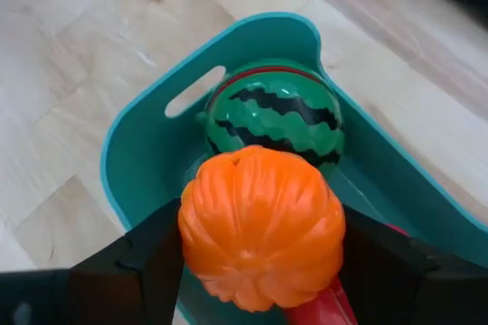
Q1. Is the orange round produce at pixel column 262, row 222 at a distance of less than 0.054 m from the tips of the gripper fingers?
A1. yes

